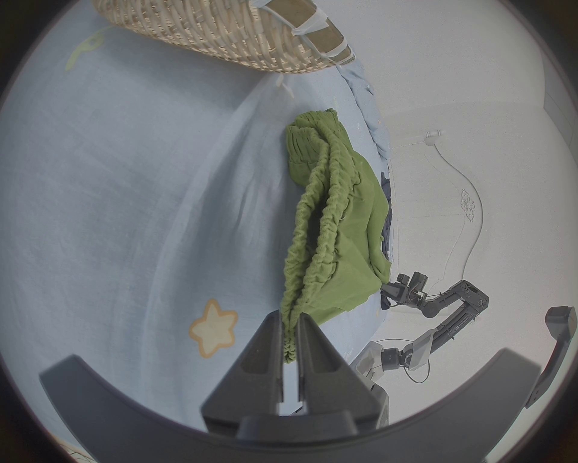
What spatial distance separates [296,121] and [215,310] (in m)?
0.179

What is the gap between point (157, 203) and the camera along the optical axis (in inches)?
2.51

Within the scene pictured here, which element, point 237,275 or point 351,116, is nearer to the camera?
point 237,275

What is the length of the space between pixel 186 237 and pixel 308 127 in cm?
13.2

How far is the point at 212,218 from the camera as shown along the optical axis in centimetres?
8.8

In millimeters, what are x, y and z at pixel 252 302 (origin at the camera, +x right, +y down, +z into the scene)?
(-27, 52, 107)

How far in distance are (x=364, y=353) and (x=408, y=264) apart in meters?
0.674

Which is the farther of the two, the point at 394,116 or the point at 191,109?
the point at 394,116

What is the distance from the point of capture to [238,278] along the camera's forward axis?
0.100 metres

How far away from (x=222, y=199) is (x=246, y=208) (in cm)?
1.9

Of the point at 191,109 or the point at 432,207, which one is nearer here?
the point at 191,109

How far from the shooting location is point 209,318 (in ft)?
0.265

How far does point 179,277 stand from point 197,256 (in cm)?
1.5

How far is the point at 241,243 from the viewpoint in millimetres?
104

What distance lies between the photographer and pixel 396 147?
3.574 ft

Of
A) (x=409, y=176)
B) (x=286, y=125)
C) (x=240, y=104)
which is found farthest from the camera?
(x=409, y=176)

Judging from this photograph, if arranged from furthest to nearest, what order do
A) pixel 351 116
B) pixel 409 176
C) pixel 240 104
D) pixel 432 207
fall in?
1. pixel 409 176
2. pixel 432 207
3. pixel 351 116
4. pixel 240 104

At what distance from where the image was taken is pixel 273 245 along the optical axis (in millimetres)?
127

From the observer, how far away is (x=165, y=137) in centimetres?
6.4

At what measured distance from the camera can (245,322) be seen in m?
0.100

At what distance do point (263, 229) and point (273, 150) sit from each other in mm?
72

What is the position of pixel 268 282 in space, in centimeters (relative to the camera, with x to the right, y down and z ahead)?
(-1.6, 4.0, 12.1)

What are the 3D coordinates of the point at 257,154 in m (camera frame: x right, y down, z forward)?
(-0.026, -0.062, 0.116)
